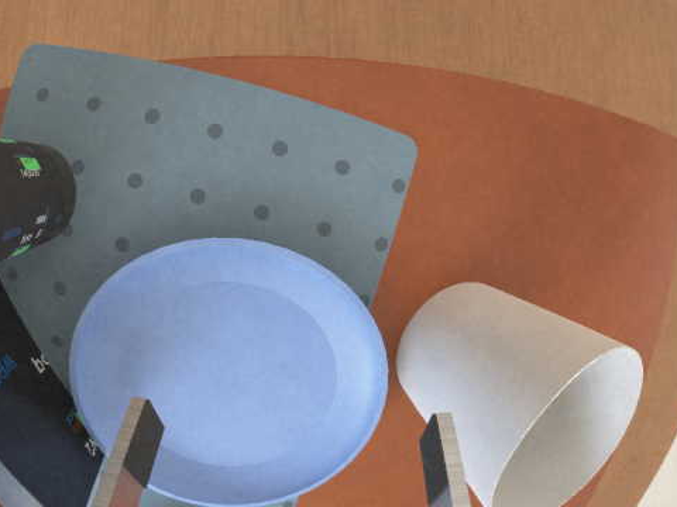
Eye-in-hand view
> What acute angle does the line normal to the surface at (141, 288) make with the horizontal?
Approximately 60 deg
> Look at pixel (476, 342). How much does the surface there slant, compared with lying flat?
Approximately 88 deg
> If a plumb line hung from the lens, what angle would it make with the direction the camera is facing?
Approximately 20 deg
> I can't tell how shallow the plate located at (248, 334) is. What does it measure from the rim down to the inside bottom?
Approximately 1.8 cm
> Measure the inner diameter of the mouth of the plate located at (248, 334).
Approximately 18.5 cm
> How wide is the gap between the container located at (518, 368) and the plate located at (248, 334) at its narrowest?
Approximately 1.3 cm
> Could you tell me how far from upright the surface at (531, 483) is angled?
Approximately 2 deg
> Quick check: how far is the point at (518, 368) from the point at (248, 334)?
Approximately 14.5 cm
